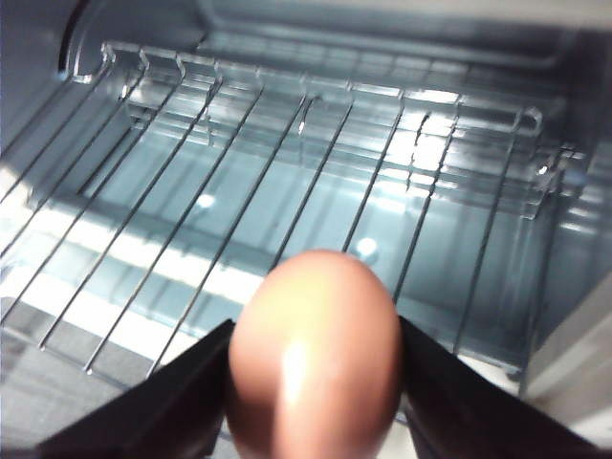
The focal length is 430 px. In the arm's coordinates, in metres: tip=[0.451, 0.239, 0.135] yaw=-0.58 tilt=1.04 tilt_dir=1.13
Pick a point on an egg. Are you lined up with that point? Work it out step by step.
Egg: pixel (313, 353)
Where the gripper would land if lowered vertically: (317, 331)
Error right in the picture ≈ 0.005 m
Error up in the picture ≈ -0.019 m
Picture right, in the arm's axes = (cos(yaw), sin(yaw)) = (cos(-0.58), sin(-0.58)) = (0.836, -0.548)
Picture up, in the arm's axes = (-sin(yaw), cos(yaw)) = (0.548, 0.836)
Move = error right × picture right + error up × picture up = 0.005 × (0.836, -0.548) + (-0.019) × (0.548, 0.836) = (-0.006, -0.019) m
New position = tip + move = (0.451, 0.239) + (-0.006, -0.019) = (0.445, 0.220) m
Distance to move = √((-0.006)² + (-0.019)²) = 0.01992 m
Lined up (within 0.02 m)? 0.01992 < 0.02, so yes
